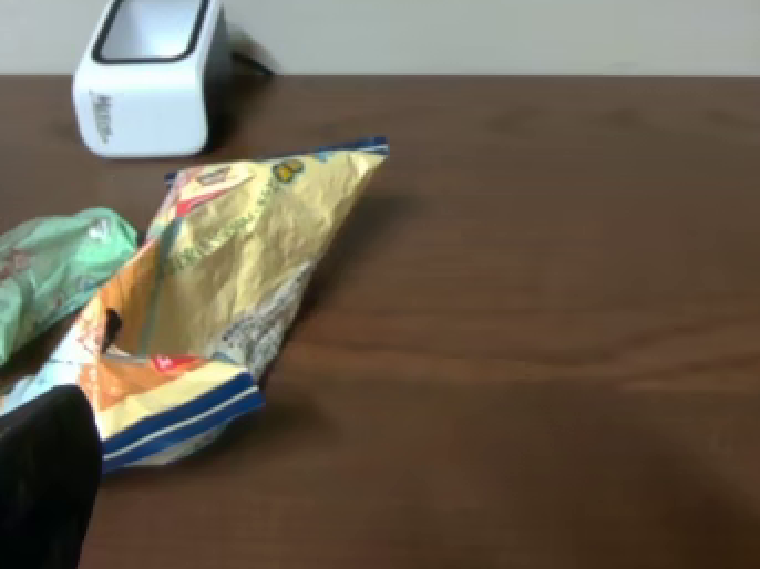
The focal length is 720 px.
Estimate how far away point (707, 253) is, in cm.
39.0
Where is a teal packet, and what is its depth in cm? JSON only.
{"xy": [25, 282], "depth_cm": 33.5}
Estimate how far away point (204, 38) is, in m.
0.49
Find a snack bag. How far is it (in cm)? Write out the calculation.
Location: (222, 324)
Edge pixels: (134, 257), (262, 373)
Span in pixels = sqrt((262 - 134)^2 + (373 - 257)^2) = 173 px
Actual span: about 7.6 cm
Distance = focal length * actual span / span in pixels = 720 * 7.6 / 173 = 31.6 cm
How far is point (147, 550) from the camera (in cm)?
25.4
